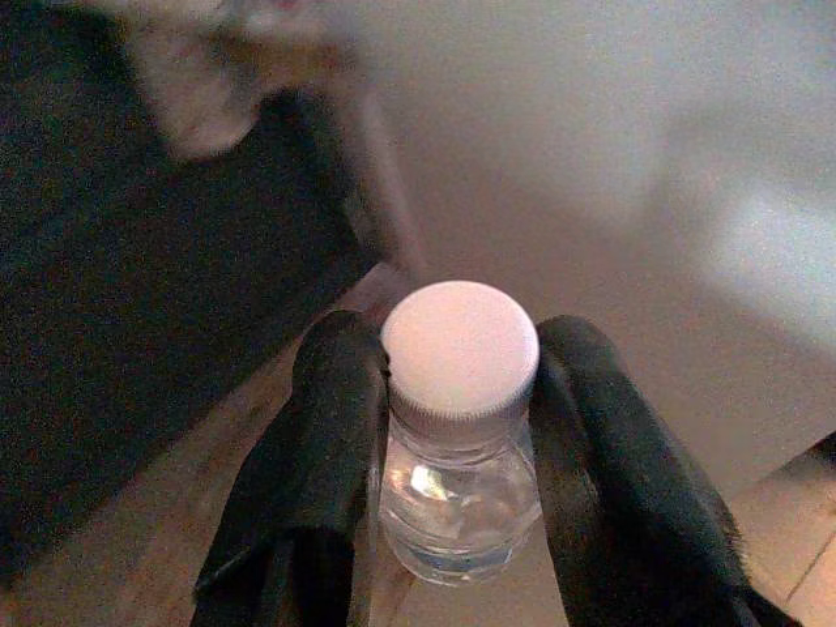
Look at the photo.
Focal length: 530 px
<question>Find the true width of the white cap. In centimeters, please. Tell me briefly.</question>
<answer>Around 2.5 cm across.</answer>
<question>Find the distance between the white cap and the camera. In centimeters, please. Tell me briefly.</question>
<answer>Approximately 9.2 cm.</answer>
